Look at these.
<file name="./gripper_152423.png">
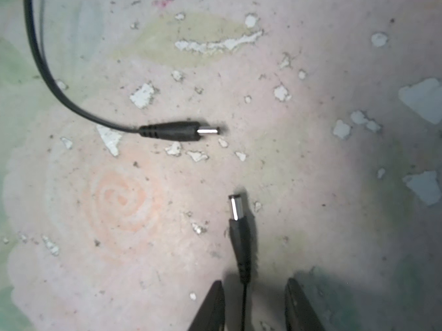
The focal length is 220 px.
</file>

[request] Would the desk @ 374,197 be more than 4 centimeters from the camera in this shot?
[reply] Yep.
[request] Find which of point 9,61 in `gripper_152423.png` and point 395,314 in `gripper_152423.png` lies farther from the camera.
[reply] Point 9,61 in `gripper_152423.png`.
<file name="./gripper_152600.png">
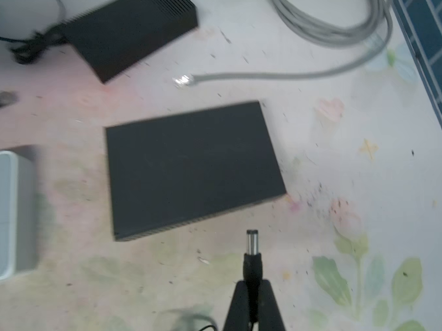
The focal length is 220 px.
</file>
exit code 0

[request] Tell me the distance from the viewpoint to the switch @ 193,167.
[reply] Around 22.3 centimeters.
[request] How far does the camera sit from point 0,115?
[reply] Around 26.8 centimeters.
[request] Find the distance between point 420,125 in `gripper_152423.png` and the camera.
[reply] Around 8.4 centimeters.
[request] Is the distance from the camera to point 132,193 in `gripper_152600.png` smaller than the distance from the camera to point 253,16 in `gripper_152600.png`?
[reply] Yep.
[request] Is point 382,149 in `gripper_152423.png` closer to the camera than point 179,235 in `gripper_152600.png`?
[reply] Yep.
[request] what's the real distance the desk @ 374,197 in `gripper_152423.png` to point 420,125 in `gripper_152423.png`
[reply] Around 3.6 centimeters.
